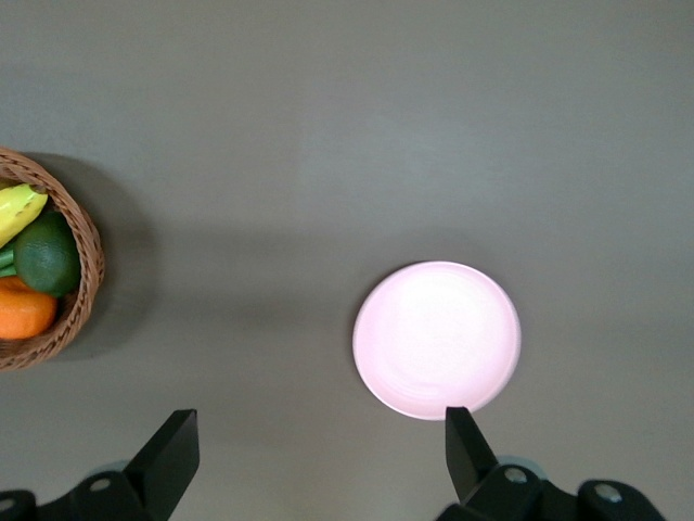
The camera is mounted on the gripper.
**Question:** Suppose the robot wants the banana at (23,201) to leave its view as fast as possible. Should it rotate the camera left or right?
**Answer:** right

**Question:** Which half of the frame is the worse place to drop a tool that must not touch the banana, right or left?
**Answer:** left

